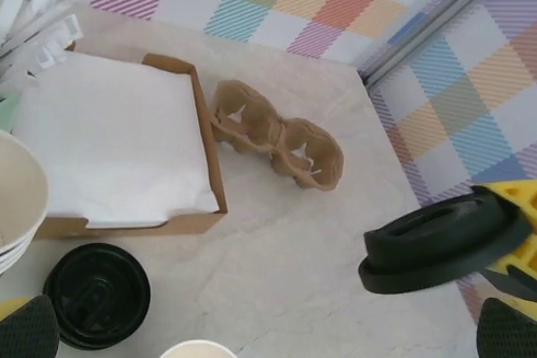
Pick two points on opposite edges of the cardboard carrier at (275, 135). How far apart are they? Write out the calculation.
Real size: about 20.6 cm
Endpoints: (214, 102), (341, 172)
Size in the image = sqrt((341 - 214)^2 + (172 - 102)^2) = 145 px
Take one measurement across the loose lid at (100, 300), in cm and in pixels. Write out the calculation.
Real size: about 8.9 cm
Endpoints: (80, 246), (117, 343)
Size in the image = sqrt((117 - 80)^2 + (343 - 246)^2) = 104 px
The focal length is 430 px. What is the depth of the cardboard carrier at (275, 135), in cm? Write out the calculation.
Distance = focal length * real size / size in the image = 430 * 20.6 / 145 = 61.1 cm
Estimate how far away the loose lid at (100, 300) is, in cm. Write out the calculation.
Distance = focal length * real size / size in the image = 430 * 8.9 / 104 = 36.8 cm
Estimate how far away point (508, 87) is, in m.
0.75
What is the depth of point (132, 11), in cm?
60.6
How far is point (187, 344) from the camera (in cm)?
31.6
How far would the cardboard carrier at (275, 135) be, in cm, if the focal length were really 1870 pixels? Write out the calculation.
Distance = focal length * real size / size in the image = 1870 * 20.6 / 145 = 265.7 cm
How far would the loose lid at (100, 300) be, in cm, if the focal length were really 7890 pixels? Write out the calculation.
Distance = focal length * real size / size in the image = 7890 * 8.9 / 104 = 675.2 cm
